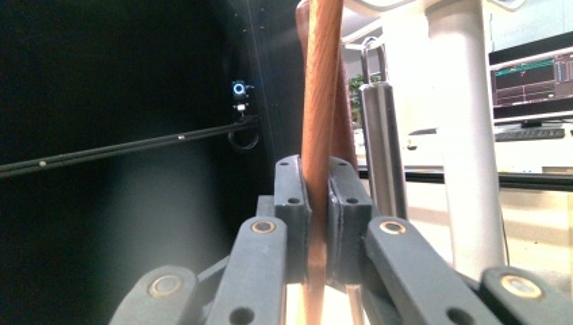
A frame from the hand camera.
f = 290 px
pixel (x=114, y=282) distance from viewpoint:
1.25 metres
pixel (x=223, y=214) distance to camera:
1.59 metres
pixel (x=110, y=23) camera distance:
1.23 metres
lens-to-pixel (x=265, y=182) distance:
1.68 metres
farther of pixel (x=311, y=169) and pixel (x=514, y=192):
pixel (x=514, y=192)
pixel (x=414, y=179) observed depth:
1.07 metres
